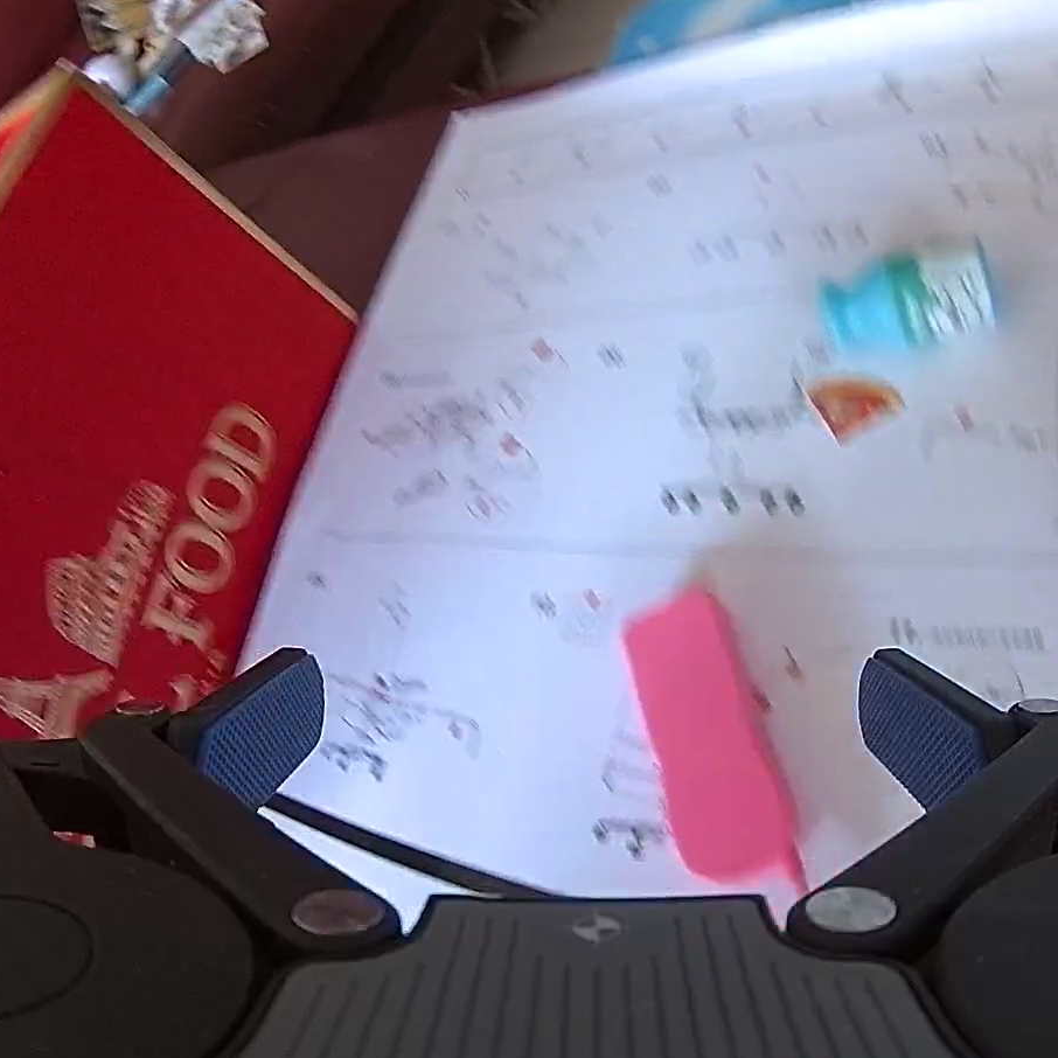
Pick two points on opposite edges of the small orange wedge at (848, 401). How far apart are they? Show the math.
Actual span ≈ 2.7 cm
Edges: (820, 418), (884, 382)
Span in the image = sqrt((884 - 820)^2 + (418 - 382)^2) = 73 px
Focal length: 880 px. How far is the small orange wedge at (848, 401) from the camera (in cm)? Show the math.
Distance = focal length * actual span / span in the image = 880 * 2.7 / 73 = 32.5 cm
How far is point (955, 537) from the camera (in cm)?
25.7
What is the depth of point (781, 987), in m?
0.048
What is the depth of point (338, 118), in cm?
120.6
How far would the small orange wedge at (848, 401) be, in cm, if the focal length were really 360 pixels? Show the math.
Distance = focal length * actual span / span in the image = 360 * 2.7 / 73 = 13.3 cm
